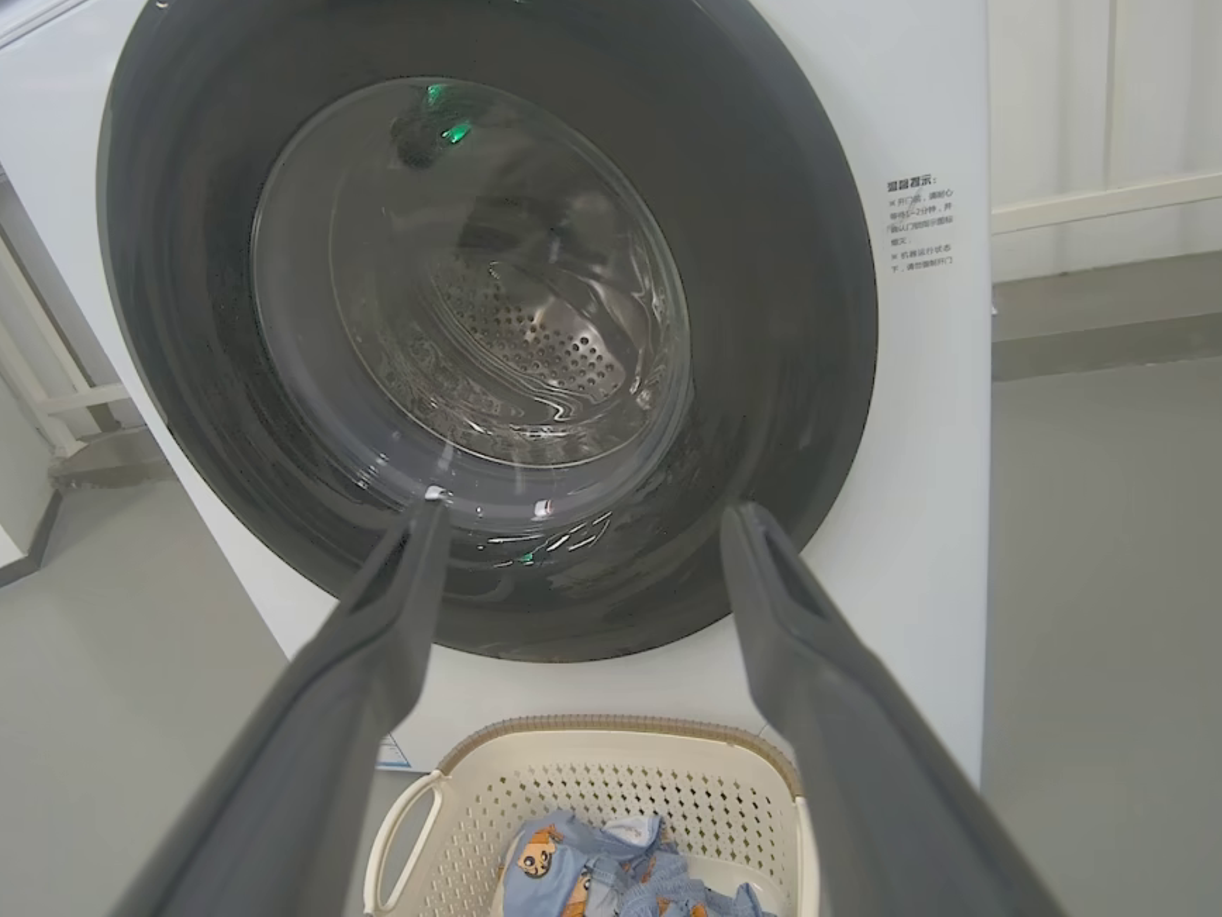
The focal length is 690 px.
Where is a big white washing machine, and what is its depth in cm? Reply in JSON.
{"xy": [500, 175], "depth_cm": 41.4}
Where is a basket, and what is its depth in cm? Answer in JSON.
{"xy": [606, 766], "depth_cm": 57.7}
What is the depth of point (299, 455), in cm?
51.6
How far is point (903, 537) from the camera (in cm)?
42.9
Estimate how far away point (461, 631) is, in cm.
53.4
